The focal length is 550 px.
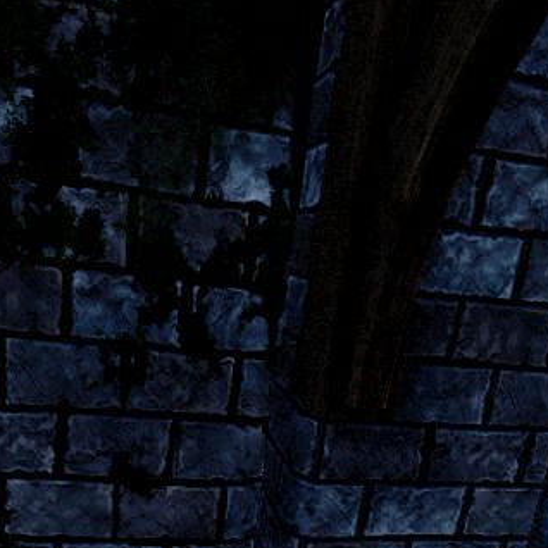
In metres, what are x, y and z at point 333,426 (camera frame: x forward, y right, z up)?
(1.51, 0.17, -0.44)

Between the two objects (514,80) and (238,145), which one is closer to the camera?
(238,145)

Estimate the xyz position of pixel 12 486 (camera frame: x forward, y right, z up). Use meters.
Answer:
(1.30, -0.67, -0.55)

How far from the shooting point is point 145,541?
1.40 metres

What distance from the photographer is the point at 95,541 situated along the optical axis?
136 cm

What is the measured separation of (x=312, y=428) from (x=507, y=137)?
916 mm

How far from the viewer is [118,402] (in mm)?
1358

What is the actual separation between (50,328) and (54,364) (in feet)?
0.30

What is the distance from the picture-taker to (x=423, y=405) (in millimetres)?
1570

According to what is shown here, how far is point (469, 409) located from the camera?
63.3 inches

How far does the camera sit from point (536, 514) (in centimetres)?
576

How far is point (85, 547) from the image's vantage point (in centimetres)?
136

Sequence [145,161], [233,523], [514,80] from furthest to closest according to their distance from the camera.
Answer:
[514,80], [233,523], [145,161]

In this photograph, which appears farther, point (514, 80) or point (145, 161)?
point (514, 80)

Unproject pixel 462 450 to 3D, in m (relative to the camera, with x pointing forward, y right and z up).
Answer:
(1.62, 0.56, -0.54)

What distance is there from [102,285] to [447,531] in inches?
49.8

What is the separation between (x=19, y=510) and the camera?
4.30 feet

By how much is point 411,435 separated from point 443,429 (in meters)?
0.10

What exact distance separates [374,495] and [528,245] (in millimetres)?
822

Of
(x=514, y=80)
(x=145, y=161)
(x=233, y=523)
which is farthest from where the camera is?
(x=514, y=80)

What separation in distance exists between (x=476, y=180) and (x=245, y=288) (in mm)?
671

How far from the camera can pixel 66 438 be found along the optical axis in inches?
52.4
